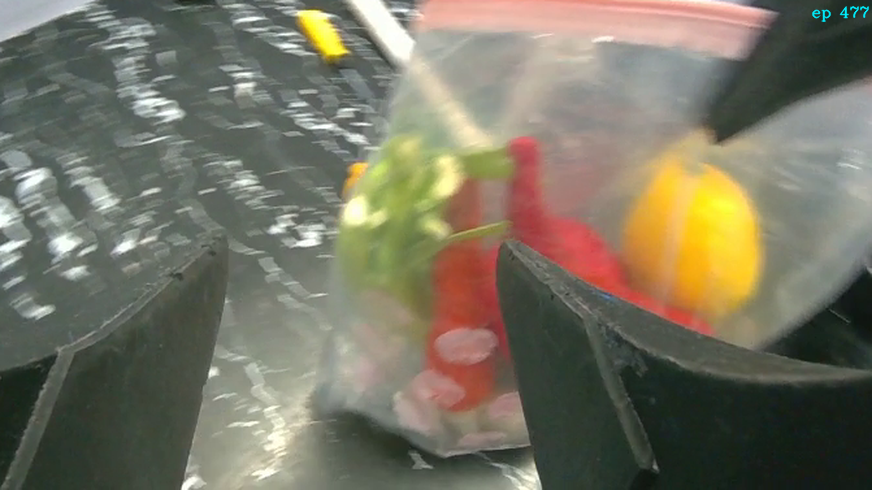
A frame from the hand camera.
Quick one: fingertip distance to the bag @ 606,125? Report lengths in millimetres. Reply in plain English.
Measured at the fingertips, my distance to the bag @ 606,125 is 92 millimetres.
